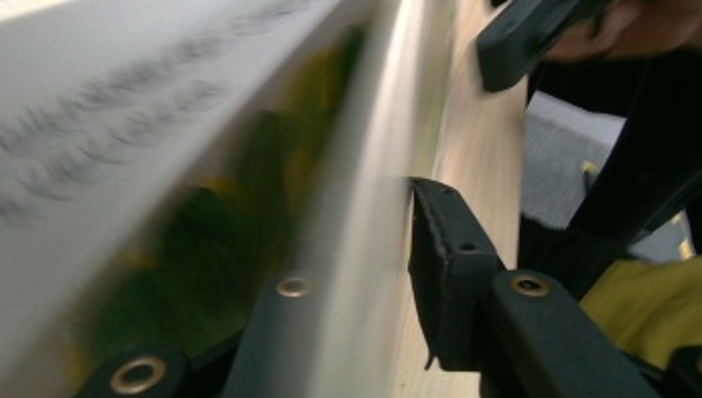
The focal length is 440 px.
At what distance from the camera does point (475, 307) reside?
0.205ft

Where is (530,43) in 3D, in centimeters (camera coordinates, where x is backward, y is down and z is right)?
(-14.9, -5.3, 6.1)

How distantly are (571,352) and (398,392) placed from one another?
12.4 cm

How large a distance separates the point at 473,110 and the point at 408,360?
0.18 meters

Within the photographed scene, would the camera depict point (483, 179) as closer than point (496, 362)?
No

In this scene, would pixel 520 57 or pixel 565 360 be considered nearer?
pixel 565 360

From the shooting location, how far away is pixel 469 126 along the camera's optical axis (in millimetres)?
275

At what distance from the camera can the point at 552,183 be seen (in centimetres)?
141.0

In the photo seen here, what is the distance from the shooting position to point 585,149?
1604 mm

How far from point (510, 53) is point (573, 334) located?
12.1cm

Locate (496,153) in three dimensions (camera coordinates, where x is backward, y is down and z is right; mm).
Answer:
(-266, -28, 87)

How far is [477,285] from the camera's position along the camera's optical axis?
0.202 feet

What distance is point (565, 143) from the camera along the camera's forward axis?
5.209 feet

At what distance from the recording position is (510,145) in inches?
10.88

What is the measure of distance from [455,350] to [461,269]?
0.042ft

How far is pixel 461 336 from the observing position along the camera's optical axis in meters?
0.06
